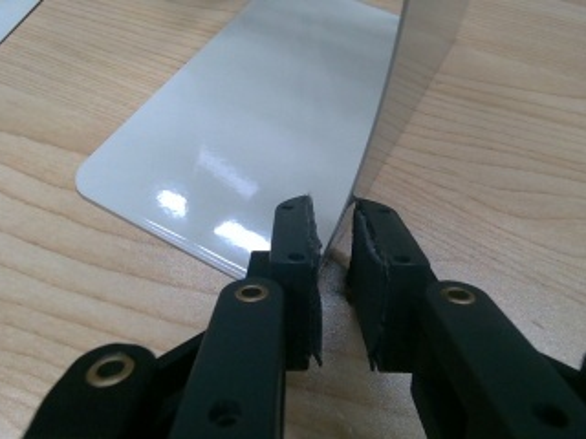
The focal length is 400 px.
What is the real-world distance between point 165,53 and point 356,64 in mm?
77

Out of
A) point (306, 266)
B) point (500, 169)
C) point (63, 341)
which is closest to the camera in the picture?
point (306, 266)

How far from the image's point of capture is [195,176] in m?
0.130

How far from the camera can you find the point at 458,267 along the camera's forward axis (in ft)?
0.372

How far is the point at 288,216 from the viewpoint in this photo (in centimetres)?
9.2

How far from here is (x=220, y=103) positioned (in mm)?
147

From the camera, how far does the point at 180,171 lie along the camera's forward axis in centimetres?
13.1

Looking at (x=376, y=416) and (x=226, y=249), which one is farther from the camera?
(x=226, y=249)

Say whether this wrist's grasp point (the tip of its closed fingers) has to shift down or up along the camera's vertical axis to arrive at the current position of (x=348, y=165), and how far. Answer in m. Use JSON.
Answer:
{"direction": "up", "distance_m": 0.024}

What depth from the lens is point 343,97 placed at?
5.74 inches

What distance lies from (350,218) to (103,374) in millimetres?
69

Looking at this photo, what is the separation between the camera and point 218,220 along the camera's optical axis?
122 mm

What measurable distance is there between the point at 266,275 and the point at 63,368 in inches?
2.40

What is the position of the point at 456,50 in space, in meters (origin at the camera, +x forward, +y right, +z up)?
(0.163, 0.068, 0.070)

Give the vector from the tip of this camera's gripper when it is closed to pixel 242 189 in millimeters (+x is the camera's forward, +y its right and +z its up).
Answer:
(15, -27, 16)

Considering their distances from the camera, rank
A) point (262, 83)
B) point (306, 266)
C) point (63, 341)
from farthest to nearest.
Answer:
point (262, 83)
point (63, 341)
point (306, 266)

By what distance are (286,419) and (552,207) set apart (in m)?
0.102

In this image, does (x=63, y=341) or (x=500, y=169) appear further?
(x=500, y=169)

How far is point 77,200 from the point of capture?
126 mm

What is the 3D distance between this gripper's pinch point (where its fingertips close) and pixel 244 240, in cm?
2.6

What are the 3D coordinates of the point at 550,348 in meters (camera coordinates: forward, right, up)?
(0.102, 0.067, -0.034)

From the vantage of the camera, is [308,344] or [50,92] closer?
[308,344]

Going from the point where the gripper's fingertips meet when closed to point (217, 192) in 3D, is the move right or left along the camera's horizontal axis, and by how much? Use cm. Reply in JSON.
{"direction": "left", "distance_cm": 3.5}

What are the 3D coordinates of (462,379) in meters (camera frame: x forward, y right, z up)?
(0.054, 0.023, -0.022)

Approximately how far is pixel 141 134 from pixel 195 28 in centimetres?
6.2

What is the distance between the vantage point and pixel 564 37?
0.550 feet
